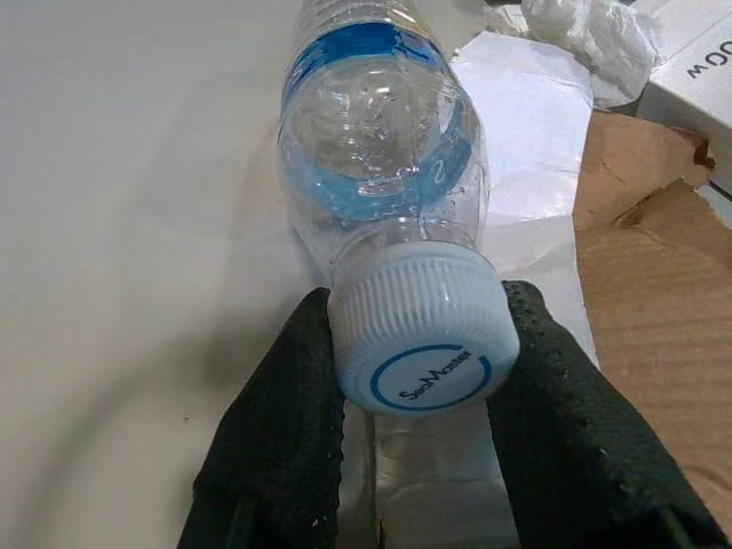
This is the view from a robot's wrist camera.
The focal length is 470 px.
distance between pixel <523, 88> and pixel <435, 271> (cm): 12.1
distance from camera to pixel <523, 88> (cm): 16.3
pixel <410, 151> depth (cm): 9.8
pixel <292, 363>-pixel <384, 517> closer to camera: pixel <292, 363>
3D distance between pixel <292, 363> and pixel <184, 439> (cm): 6.4
